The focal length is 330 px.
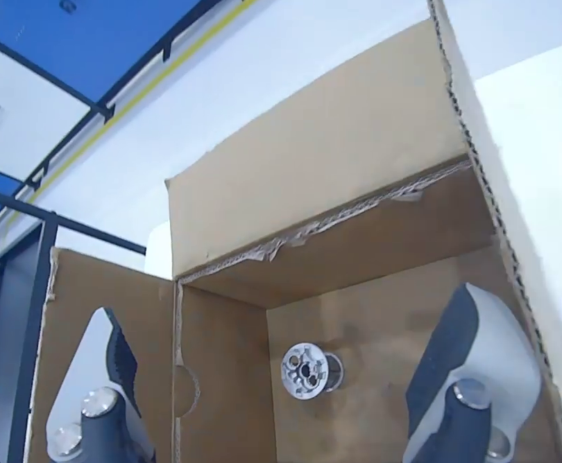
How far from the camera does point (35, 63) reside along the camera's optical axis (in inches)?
99.11

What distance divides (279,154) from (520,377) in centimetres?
26.3

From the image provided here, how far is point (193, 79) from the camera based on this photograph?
2192 mm

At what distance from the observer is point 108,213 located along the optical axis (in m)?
2.196

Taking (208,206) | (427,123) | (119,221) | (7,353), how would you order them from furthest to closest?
(119,221) → (7,353) → (208,206) → (427,123)

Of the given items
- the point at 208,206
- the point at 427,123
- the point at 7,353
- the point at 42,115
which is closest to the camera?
the point at 427,123

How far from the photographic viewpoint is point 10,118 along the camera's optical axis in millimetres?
2794

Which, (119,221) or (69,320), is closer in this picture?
(69,320)

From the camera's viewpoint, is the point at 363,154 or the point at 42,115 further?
the point at 42,115

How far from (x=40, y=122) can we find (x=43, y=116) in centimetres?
6.7

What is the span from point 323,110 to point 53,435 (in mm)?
276

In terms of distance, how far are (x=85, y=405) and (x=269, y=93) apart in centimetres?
171.9

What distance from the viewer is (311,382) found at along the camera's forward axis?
0.329 meters

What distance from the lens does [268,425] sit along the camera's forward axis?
386mm

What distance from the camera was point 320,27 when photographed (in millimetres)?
1634

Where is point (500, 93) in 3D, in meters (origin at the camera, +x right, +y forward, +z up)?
(0.244, 0.375, 0.153)

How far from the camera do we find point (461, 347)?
0.078m

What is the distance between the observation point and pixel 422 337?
33.1 centimetres

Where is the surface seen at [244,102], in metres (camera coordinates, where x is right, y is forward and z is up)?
(-0.189, 1.752, 0.620)

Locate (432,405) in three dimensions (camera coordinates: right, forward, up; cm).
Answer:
(3.6, 7.3, -4.2)

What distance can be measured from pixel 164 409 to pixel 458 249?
0.324 metres

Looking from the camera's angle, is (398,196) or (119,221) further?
(119,221)

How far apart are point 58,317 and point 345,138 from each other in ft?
0.876
